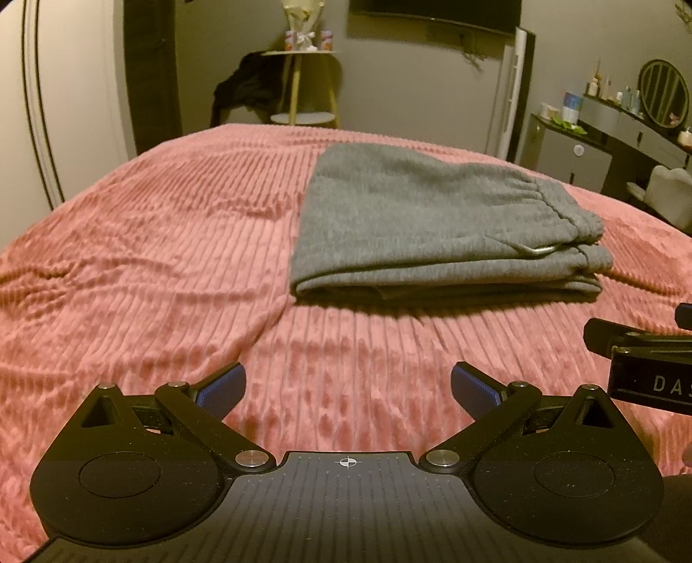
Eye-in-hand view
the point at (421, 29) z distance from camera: 143.2 cm
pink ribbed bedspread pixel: (151, 269)
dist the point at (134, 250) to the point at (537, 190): 52.1 cm
